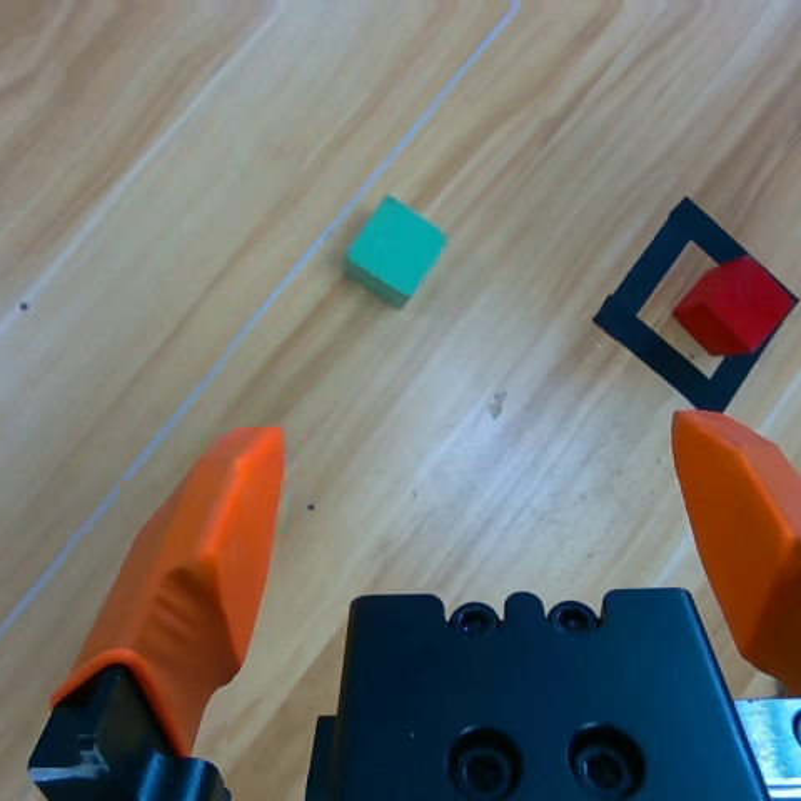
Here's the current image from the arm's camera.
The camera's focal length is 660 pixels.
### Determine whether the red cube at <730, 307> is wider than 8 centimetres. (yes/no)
No

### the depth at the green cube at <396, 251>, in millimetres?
340 millimetres

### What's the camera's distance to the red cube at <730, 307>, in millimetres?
371 millimetres

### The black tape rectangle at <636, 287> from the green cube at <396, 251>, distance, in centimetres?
15.9 centimetres

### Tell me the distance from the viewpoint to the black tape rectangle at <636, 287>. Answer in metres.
0.406 metres

